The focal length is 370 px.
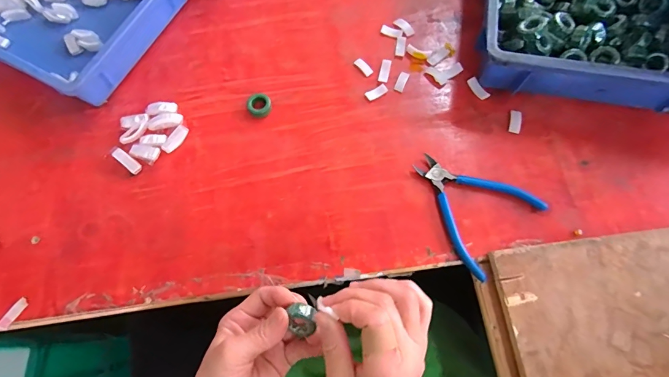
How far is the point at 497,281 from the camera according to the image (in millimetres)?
409

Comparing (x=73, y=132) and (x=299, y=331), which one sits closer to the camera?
(x=299, y=331)

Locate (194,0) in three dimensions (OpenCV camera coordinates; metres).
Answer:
(-0.214, -0.285, 0.561)

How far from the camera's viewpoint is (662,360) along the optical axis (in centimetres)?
37.9

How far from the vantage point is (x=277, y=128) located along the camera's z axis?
487mm

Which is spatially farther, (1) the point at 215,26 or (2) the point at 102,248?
(1) the point at 215,26

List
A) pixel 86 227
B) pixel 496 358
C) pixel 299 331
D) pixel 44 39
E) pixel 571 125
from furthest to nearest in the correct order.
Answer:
pixel 44 39 > pixel 571 125 > pixel 86 227 > pixel 496 358 > pixel 299 331

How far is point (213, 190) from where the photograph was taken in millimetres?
460

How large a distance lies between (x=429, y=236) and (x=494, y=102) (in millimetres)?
202

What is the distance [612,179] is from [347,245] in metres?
0.333

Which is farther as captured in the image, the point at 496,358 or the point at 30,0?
the point at 30,0

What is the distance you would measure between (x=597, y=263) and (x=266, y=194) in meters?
0.376

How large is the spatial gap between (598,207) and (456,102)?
0.208 metres

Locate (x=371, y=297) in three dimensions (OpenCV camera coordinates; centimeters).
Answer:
(2.8, 8.3, 28.9)

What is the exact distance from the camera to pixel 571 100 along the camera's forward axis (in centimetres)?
50.0

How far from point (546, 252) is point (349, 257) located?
0.215 meters

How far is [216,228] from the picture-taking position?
443 millimetres

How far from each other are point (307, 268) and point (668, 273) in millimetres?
385

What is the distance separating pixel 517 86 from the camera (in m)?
0.465

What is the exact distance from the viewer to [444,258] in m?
0.428

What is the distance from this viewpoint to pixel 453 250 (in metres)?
0.428

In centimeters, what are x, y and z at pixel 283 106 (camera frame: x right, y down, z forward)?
(-6.9, -11.0, 50.0)

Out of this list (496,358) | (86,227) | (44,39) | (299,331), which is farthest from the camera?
(44,39)
